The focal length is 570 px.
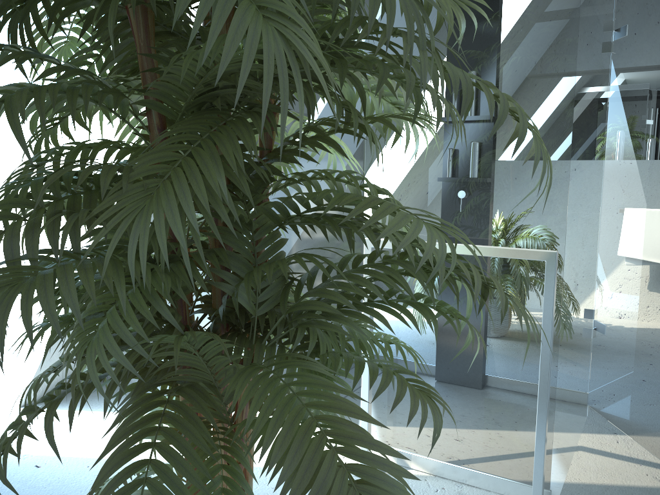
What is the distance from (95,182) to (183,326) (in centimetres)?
25

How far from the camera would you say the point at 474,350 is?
1.96 m

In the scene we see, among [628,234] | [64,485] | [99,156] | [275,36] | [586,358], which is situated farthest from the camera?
[586,358]

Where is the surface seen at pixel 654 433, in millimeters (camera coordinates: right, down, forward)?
(1272, 729, 2241)

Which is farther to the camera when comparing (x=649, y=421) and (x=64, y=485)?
(x=649, y=421)

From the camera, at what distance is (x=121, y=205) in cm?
64

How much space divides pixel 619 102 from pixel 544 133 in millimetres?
966

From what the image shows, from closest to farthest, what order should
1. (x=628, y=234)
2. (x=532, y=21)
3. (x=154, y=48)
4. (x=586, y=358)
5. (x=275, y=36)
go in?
1. (x=275, y=36)
2. (x=154, y=48)
3. (x=532, y=21)
4. (x=628, y=234)
5. (x=586, y=358)

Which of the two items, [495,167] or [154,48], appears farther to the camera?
[495,167]

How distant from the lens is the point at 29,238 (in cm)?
64

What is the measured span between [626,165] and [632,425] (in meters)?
1.09

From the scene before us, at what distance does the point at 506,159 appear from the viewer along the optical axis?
1838 mm

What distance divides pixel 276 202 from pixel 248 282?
13 centimetres

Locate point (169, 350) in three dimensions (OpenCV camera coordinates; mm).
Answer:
(-235, 150, 835)

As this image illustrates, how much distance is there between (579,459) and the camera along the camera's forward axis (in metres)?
2.21

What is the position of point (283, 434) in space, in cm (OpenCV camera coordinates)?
(-5, 20, 63)

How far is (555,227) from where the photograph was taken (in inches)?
70.2

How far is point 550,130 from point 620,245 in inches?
38.5

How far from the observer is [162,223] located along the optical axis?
62 cm

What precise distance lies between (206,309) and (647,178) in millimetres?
2036

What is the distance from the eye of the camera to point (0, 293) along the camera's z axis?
753mm

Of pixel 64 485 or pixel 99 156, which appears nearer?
pixel 64 485

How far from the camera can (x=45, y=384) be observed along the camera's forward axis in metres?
2.65
